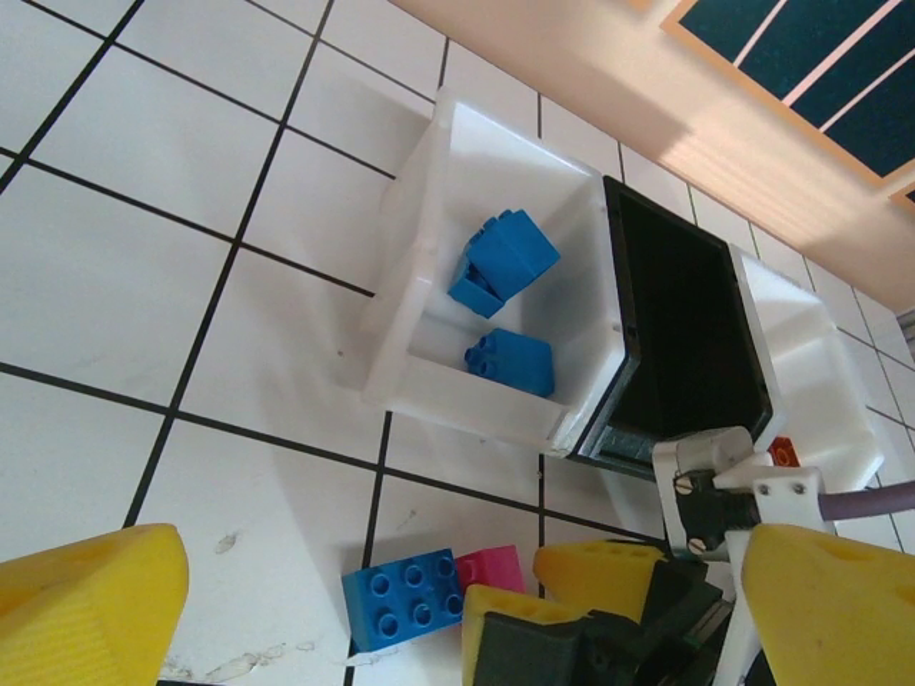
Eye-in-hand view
In the wrist camera image, what side-to-side and up-down translation aligns the tool tip with the blue lego seen at (408, 599), in cm? left by 2.2, down by 13.1
Is the pink lego seen at (493, 568) located on the left relative to the gripper in this image? Return a boolean. false
Find the gripper displacement, left-right and up-down in the camera view, that aligns it with the white bin seen at (472, 170). [cm] right by 0.8, up by 1.2
How far is it, along the gripper's heading, from the fingertips to the blue lego seen at (408, 599), in cm? Just the number. 9.8
How far does the arm still need to advance before the fingertips are even with the blue brick seen at (509, 250), in cm? Just the number. 24.5
How far to go forward till I'm level with the pink lego seen at (493, 568), in cm? Just the number. 11.6
Give the horizontal offset in the image from the fingertips to the blue brick seen at (509, 250). [cm] right by 2.8
tcp to the white bin seen at (472, 170) along the approach axis, how far
[cm] Just the number. 30.4
